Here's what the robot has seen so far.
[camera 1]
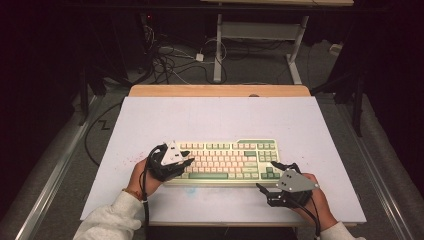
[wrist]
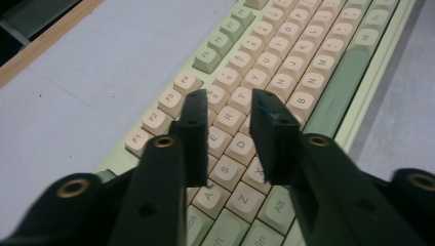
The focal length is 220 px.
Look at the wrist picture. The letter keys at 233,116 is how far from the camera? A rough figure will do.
15 centimetres

